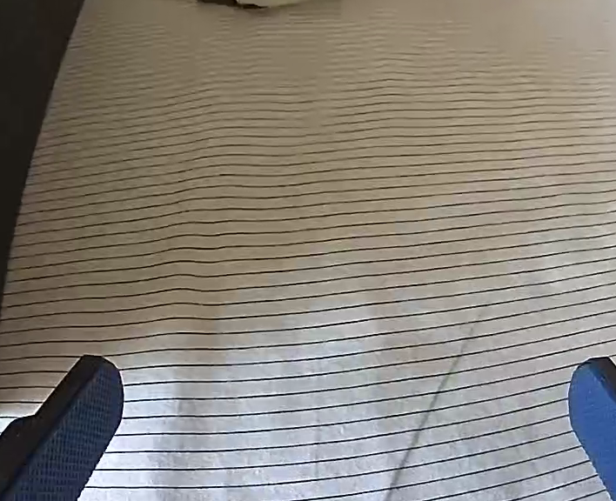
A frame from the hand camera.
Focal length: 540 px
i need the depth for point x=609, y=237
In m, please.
0.17 meters
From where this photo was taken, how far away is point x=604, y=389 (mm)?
90 millimeters
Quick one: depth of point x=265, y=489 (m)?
0.13 meters
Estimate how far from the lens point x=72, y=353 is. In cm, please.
15 centimeters
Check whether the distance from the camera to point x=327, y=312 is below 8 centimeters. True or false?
false
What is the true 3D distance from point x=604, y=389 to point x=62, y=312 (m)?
0.15 meters
